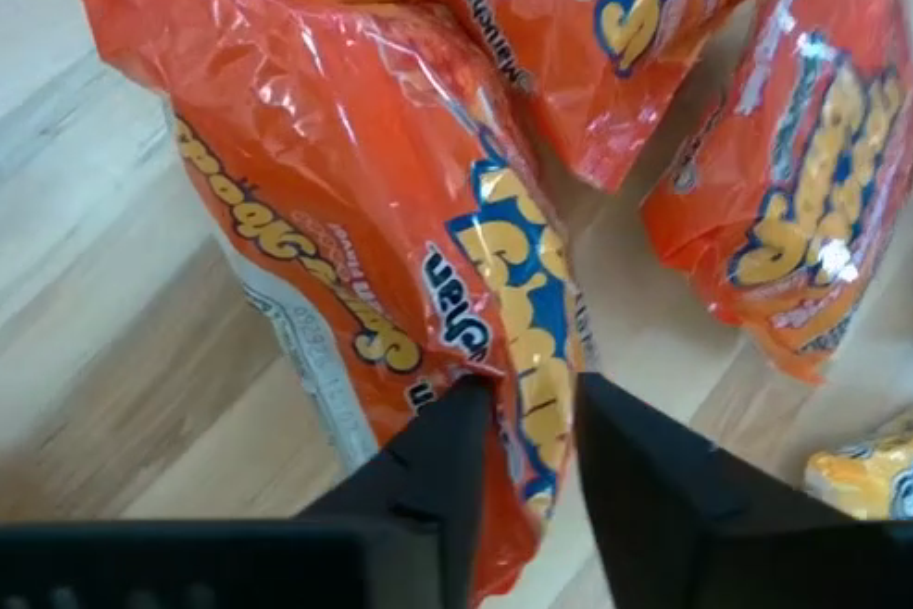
In gripper coordinates, how is the red Maruchan chicken packet at (x=776, y=198) offset from the fingertips?
7.6 cm right / 2.4 cm up / 7.3 cm forward
